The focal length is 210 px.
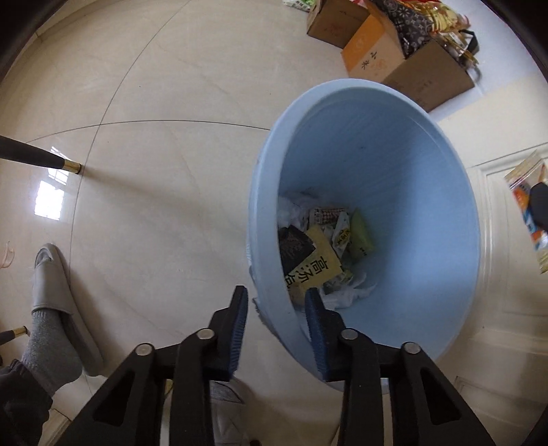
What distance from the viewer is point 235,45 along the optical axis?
34.9 centimetres

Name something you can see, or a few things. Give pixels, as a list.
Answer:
- black chair leg (37, 156)

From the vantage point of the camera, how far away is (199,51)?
0.327 metres

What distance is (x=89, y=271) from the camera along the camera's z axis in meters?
0.247
